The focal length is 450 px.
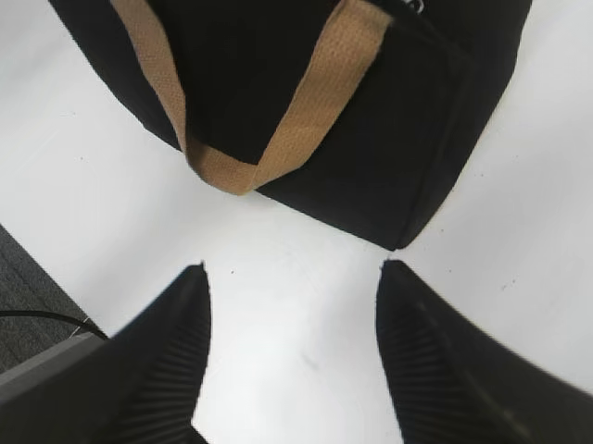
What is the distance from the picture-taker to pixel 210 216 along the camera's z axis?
0.366 meters

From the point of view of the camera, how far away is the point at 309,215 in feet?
1.140

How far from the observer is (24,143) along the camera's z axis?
410 millimetres

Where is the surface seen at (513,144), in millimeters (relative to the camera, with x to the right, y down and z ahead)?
(159, -45, 339)

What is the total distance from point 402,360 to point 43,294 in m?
1.394

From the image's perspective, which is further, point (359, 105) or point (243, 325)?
point (243, 325)

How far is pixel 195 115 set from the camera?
0.288m

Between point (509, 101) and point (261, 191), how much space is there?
199 mm

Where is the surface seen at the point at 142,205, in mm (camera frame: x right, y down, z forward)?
(-130, 1, 378)

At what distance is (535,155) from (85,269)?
0.360 meters

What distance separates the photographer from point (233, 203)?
0.366m

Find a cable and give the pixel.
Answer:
[37, 314]

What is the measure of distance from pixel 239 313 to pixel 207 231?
0.228 ft

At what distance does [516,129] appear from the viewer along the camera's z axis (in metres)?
0.341

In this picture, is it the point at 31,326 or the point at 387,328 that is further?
the point at 31,326

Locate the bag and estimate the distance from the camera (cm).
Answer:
(306,103), 22.1 cm

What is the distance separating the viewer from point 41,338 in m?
1.244

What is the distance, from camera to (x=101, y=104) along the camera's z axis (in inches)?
15.98

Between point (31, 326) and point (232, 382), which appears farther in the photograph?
point (31, 326)
